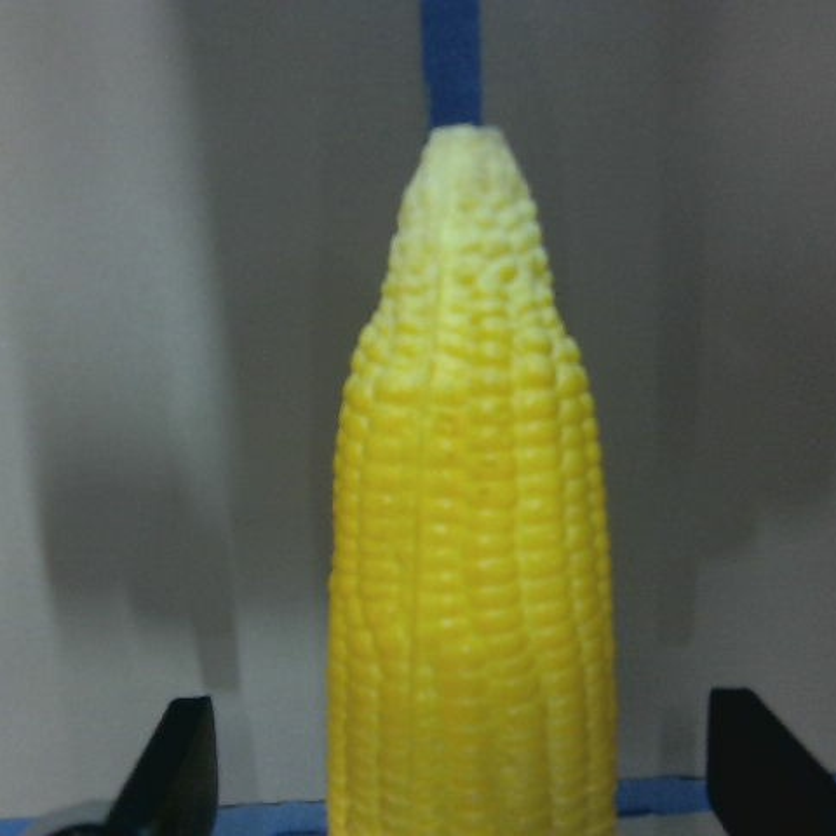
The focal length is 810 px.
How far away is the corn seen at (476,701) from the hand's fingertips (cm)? 4.5 centimeters
